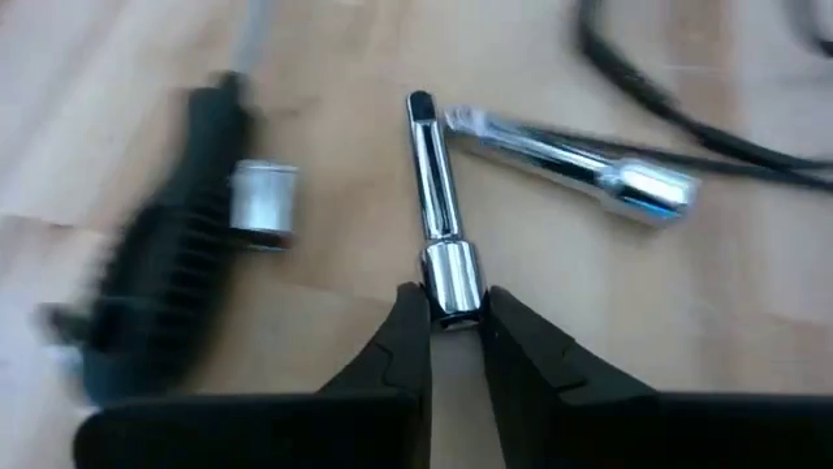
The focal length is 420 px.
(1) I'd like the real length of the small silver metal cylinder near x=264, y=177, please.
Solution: 25 millimetres or so.
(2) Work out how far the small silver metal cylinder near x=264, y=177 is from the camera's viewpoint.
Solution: That's 113 millimetres.
